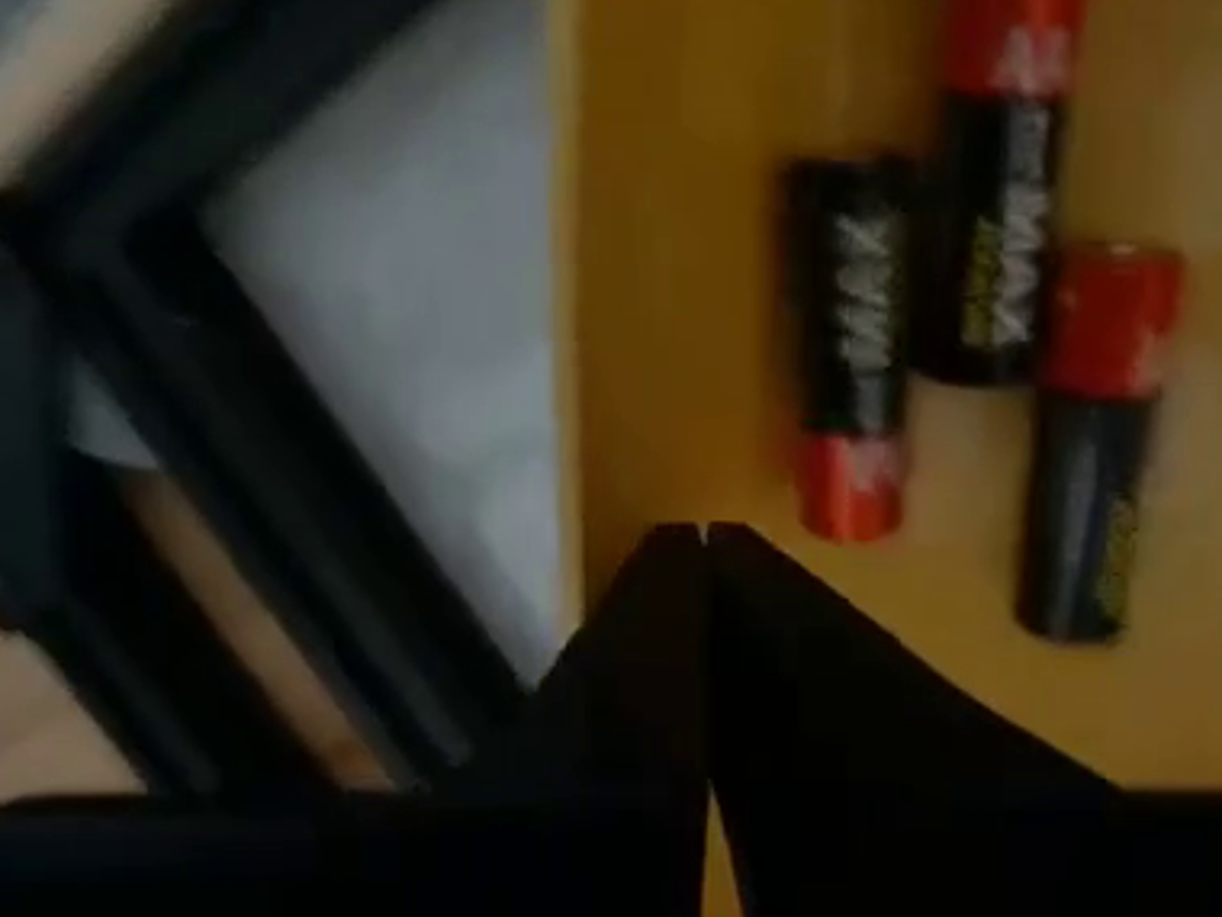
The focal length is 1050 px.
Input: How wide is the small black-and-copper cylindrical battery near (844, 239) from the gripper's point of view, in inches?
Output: 0.5 inches
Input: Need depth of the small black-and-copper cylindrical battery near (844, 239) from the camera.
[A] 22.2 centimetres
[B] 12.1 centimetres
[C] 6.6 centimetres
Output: B
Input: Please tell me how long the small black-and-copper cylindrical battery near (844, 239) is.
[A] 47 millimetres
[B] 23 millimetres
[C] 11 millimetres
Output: A
